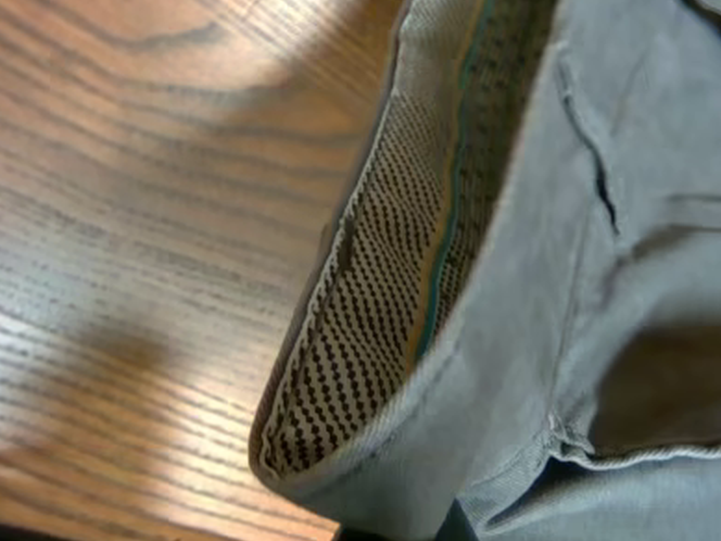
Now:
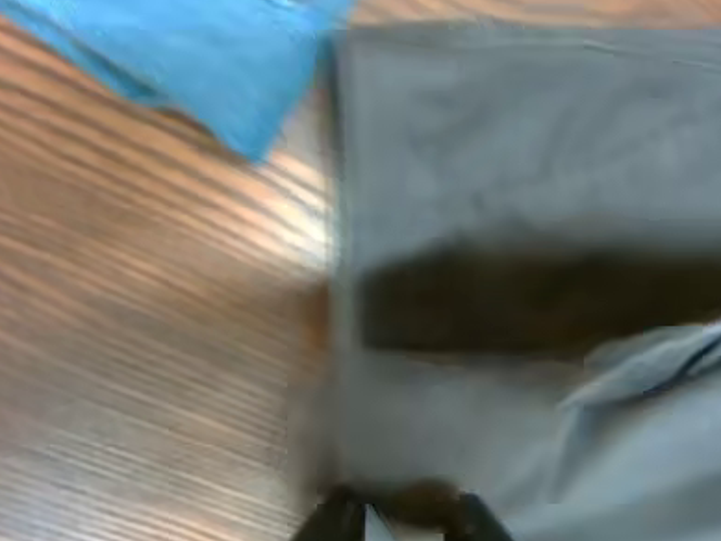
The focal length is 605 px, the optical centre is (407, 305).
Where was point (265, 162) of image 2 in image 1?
out of view
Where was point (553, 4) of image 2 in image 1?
out of view
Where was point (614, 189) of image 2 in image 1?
out of view
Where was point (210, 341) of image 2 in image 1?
out of view
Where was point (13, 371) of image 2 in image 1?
out of view
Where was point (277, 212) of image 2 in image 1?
out of view
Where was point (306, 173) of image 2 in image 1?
out of view
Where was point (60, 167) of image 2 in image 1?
out of view
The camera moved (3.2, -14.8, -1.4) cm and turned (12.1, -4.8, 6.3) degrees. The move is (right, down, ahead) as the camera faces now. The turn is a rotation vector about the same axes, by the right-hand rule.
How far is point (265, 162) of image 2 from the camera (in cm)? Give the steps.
In image 1: out of view, so can't triangulate
Depth by eye ≈ 21.0 cm
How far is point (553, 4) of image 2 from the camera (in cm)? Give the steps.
In image 1: out of view, so can't triangulate
Depth by eye ≈ 22.8 cm
